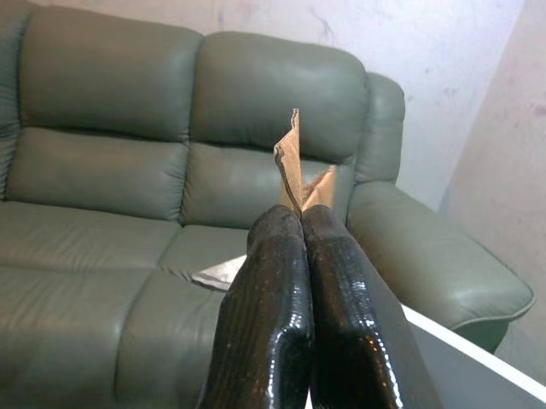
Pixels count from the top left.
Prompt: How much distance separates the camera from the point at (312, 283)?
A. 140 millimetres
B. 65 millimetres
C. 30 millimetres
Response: B

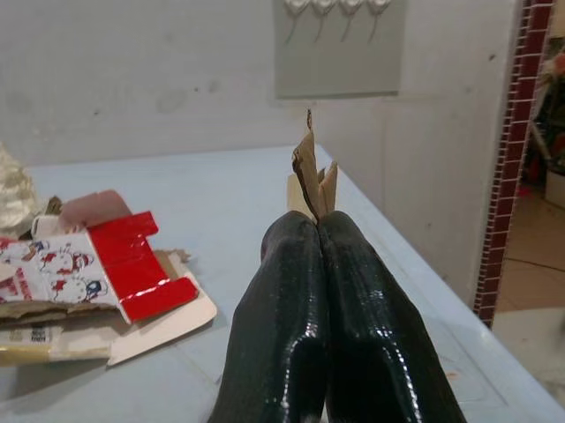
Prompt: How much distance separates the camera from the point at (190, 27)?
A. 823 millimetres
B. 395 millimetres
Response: A

